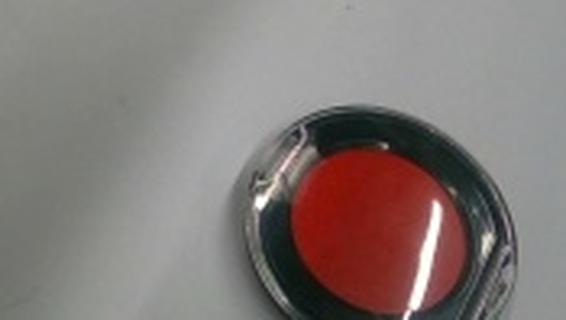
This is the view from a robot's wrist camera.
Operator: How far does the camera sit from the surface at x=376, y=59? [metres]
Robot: Roughly 0.203 metres from the viewpoint.
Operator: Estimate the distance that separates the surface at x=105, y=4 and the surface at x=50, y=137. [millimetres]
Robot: I'd say 47 millimetres.
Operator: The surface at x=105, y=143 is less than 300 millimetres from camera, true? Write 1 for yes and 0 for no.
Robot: 1
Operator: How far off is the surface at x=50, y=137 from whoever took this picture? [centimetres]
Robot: 17.2 centimetres from the camera.
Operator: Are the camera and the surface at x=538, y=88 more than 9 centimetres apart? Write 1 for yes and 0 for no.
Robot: 1
